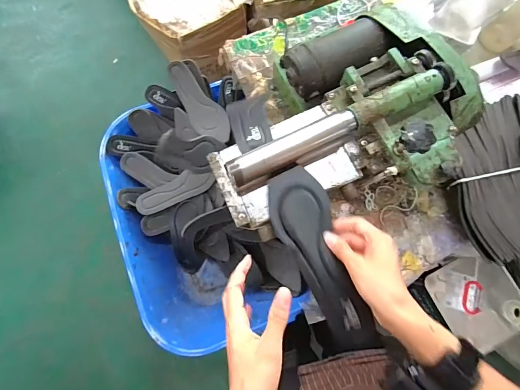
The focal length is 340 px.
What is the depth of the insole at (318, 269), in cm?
42.9
